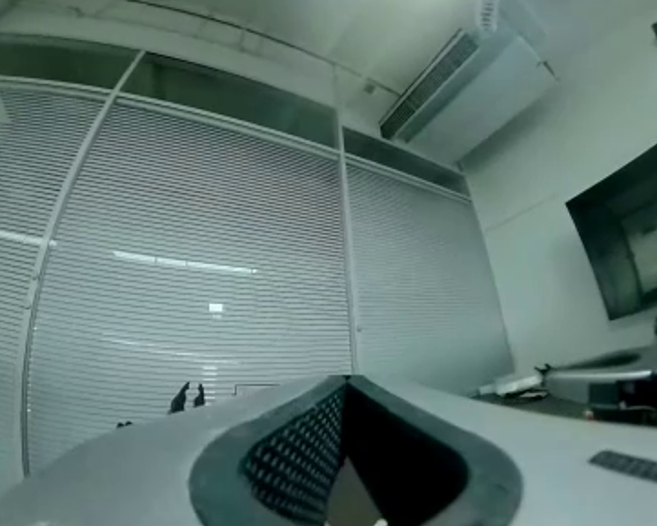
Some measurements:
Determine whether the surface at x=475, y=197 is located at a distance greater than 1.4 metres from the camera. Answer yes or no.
Yes.

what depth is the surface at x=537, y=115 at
I'd estimate 1.66 metres.

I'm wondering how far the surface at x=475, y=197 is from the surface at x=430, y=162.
0.52 metres

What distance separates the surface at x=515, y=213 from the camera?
Looks like 1.82 metres.

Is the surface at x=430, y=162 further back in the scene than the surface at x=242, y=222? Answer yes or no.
Yes.

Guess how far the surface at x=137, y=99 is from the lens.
Roughly 1.11 metres from the viewpoint.

